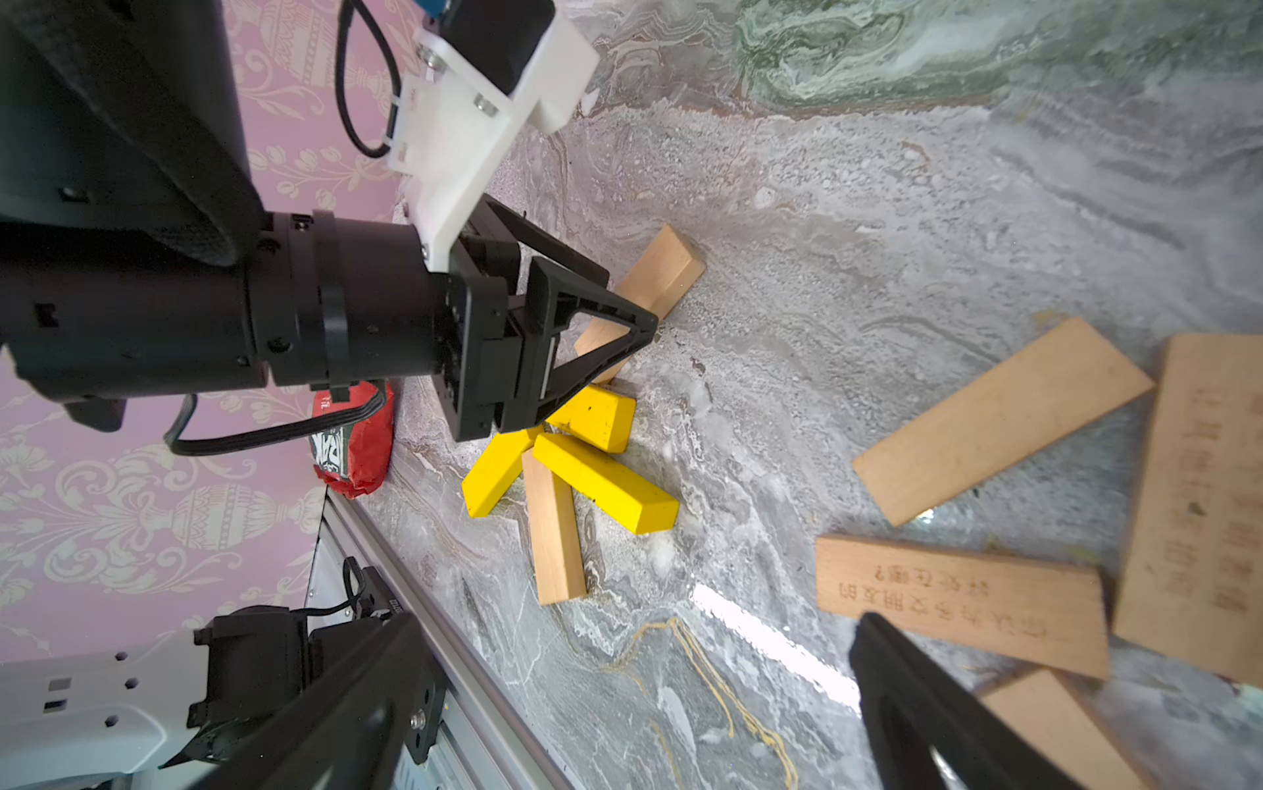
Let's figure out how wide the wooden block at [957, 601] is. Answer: Somewhere near 2.7 cm.
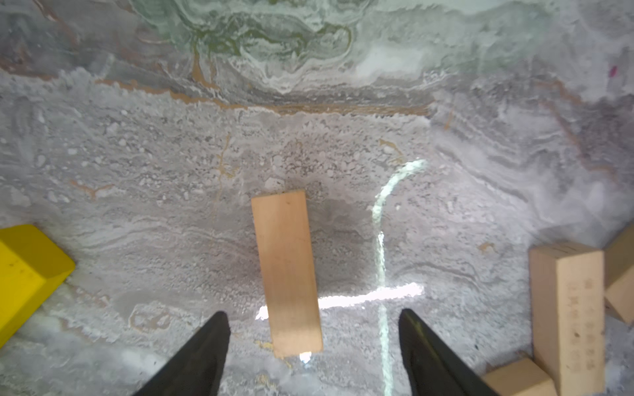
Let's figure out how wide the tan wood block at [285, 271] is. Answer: Somewhere near 2.5 cm.
